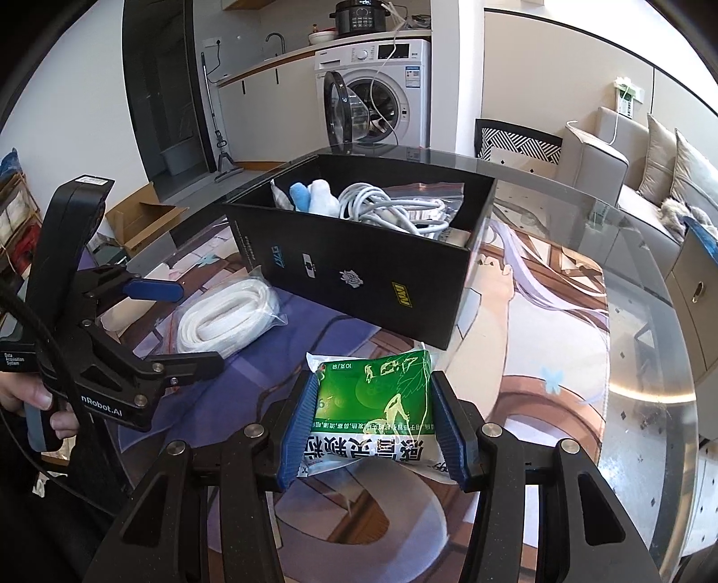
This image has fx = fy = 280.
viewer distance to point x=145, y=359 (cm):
11.1
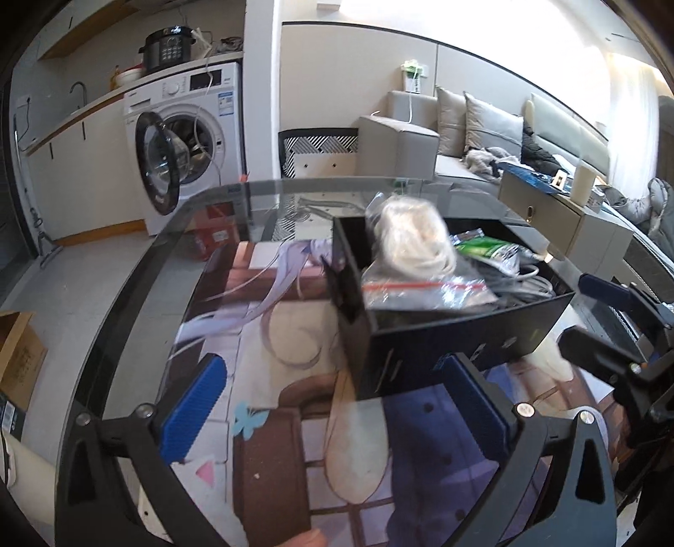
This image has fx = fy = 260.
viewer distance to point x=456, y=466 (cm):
11.9
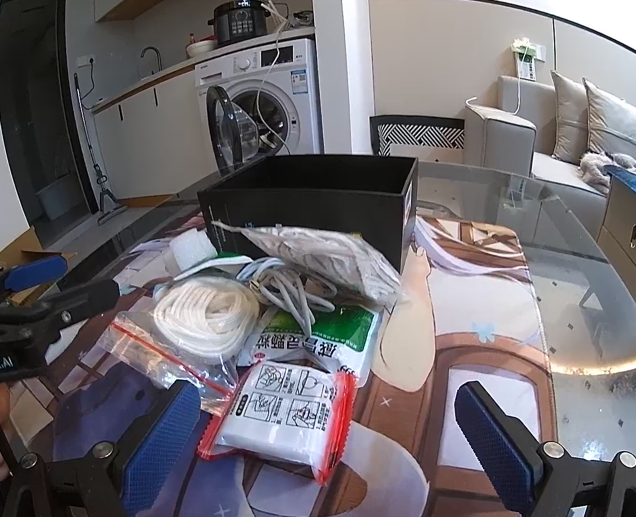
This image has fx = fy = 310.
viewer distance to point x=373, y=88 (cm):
157.1
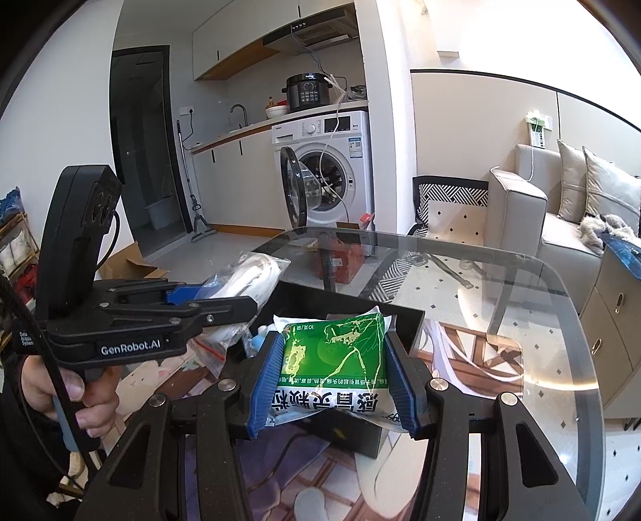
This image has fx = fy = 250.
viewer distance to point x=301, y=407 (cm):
10.2
